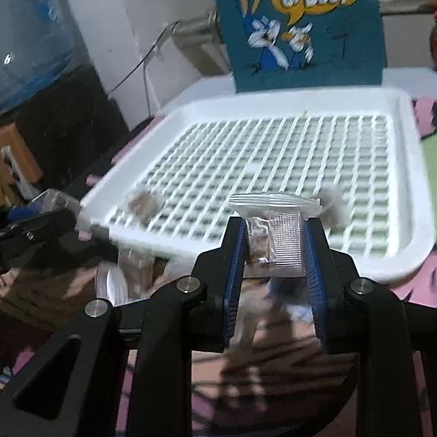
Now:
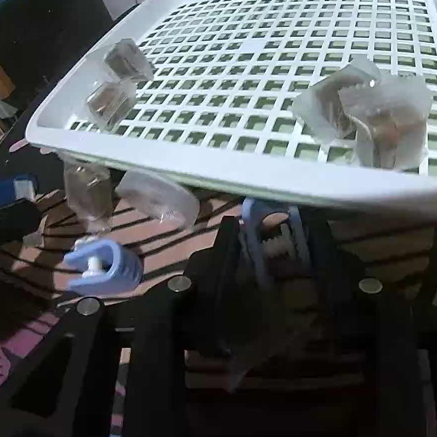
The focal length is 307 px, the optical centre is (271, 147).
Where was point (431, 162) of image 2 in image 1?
[374, 249]
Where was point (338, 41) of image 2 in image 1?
[315, 164]
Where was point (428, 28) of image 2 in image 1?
[384, 146]
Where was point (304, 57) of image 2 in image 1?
[290, 178]
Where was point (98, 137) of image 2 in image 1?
[146, 232]
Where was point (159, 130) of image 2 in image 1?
[186, 231]
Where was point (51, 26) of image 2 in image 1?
[75, 124]
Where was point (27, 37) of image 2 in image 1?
[55, 131]
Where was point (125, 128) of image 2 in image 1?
[159, 226]
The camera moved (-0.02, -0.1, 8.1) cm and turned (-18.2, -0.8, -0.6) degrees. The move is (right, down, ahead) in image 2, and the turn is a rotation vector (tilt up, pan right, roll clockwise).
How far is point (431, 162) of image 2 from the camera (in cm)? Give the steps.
Match in image 1: (374, 249)
Lens distortion: too large to triangulate
Depth ≈ 12.8 cm
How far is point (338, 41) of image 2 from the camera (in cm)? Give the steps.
Match in image 1: (315, 164)
Lens distortion: too large to triangulate
Depth ≈ 20.2 cm
